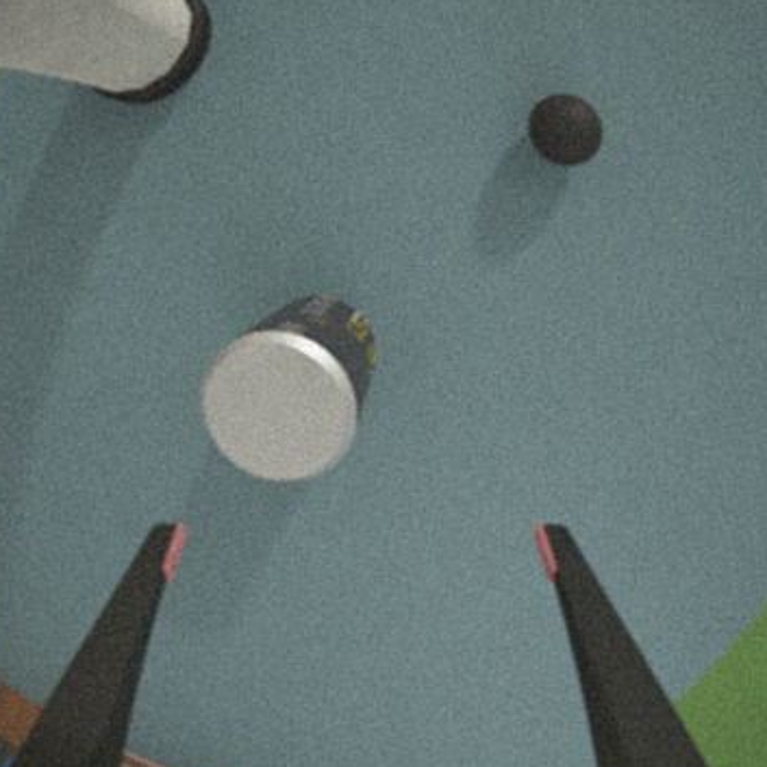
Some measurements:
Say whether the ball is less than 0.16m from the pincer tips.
Nope

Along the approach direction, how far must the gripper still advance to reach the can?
Close to 0.106m.

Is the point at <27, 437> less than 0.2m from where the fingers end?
Nope

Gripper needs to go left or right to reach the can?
Left, I think.

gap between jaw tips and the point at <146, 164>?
roughly 0.295m

